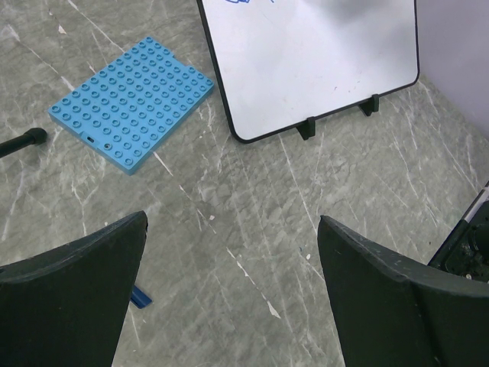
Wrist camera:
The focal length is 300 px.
(1) Is the gripper's fingertip position past the whiteboard @ (294, 60) after moving 0.7 meters forward? Yes or no?
Solution: yes
(2) What direction should the gripper shift laterally to get closer to the whiteboard @ (294, 60)?
Solution: right
(3) Along the camera's axes, how far is it from the whiteboard @ (294, 60) to the blue studded plate @ (123, 112) in each of left/right, up/down and forward/back? Use m.
Solution: left 0.230 meters, then down 0.080 meters, then back 0.029 meters
